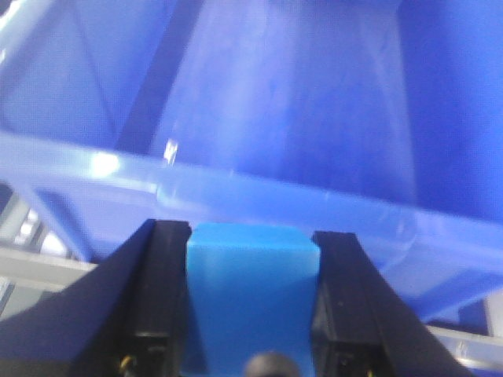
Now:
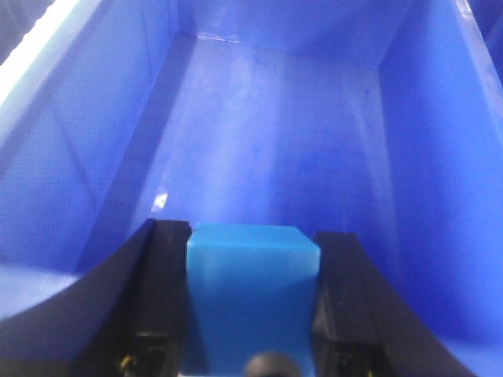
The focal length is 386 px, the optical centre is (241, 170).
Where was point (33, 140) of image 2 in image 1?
[54, 42]
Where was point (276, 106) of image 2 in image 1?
[292, 46]
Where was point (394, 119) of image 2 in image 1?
[413, 59]
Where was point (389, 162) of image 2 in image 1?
[407, 102]
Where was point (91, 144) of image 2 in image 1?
[108, 66]
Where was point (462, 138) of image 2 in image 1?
[488, 61]
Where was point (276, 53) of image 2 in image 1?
out of view
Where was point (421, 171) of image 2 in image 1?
[442, 104]
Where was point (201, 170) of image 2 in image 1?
[217, 105]
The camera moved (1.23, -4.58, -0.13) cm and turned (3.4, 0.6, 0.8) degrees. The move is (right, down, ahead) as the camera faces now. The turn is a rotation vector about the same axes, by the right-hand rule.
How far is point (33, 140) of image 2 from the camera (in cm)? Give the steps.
Match in image 1: (54, 42)
Lens distortion: small
Without the rotation = (54, 42) rotated by (-3.4, -0.6, -0.8) degrees = (51, 69)
Shift in y = 69 - 140 = -71 px
Pixels from centre = 69 - 170 = -101 px
Depth = (focal length * move down - pixels from centre * move ahead) / shift = (386 * (-4.58) - (-101) * (-0.13)) / (-71) = (-1767.88 - 13.13) / (-71) = -1781.01 / (-71) = 25.1 cm
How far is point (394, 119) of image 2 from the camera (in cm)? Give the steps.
Match in image 1: (413, 59)
Lens distortion: small
Without the rotation = (413, 59) rotated by (-3.4, -0.6, -0.8) degrees = (404, 82)
Shift in y = 82 - 119 = -37 px
Pixels from centre = 82 - 170 = -88 px
Depth = (focal length * move down - pixels from centre * move ahead) / shift = (386 * (-4.58) - (-88) * (-0.13)) / (-37) = (-1767.88 - 11.44) / (-37) = -1779.32 / (-37) = 48.1 cm
